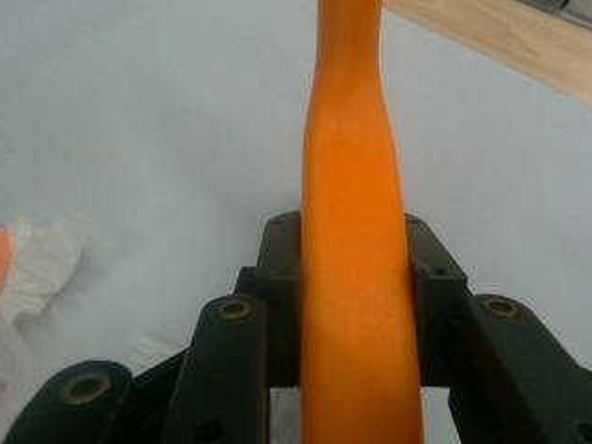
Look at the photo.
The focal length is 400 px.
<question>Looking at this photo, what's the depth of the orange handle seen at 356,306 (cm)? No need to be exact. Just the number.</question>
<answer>8</answer>
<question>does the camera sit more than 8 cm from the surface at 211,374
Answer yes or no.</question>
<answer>no</answer>
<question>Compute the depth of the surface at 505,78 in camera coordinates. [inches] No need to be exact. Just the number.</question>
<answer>9</answer>
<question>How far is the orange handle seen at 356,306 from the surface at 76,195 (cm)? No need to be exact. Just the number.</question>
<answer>15</answer>
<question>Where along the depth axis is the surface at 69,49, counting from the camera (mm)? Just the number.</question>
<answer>230</answer>
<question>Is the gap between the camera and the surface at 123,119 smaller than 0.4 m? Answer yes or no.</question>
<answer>yes</answer>
